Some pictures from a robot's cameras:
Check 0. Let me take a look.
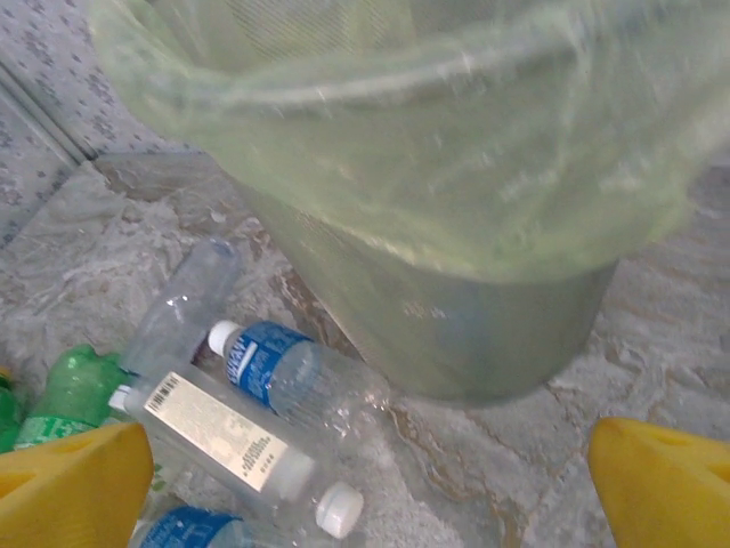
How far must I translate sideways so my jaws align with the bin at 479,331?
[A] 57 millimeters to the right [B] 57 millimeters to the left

A

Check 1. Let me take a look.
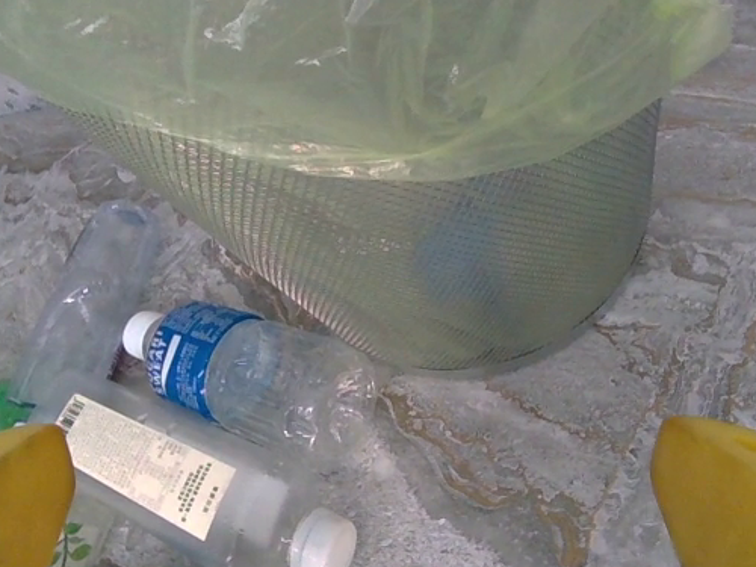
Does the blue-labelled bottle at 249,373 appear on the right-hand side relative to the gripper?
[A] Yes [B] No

B

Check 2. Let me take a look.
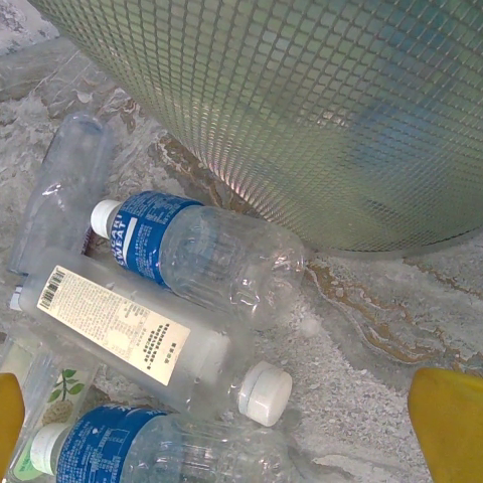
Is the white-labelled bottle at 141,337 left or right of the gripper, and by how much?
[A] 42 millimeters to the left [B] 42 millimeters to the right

A

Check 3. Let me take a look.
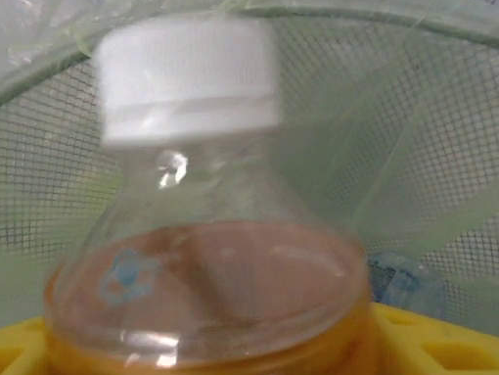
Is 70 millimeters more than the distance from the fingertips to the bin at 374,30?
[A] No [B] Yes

A

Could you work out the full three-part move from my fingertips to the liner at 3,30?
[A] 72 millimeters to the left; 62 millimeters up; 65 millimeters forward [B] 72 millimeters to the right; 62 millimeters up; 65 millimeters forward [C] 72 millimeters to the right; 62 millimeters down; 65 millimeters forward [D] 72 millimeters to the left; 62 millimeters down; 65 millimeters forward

A

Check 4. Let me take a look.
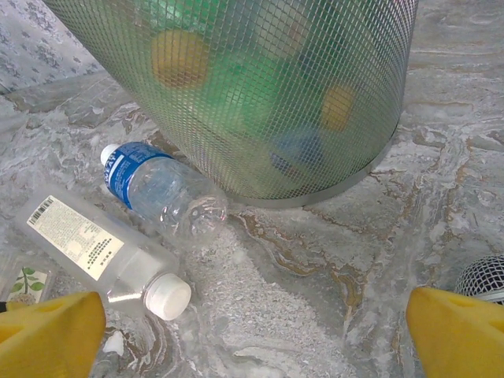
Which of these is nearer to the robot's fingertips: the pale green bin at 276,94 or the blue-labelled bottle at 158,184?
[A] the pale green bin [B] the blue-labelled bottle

A

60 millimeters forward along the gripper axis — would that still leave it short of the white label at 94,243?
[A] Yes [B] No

A

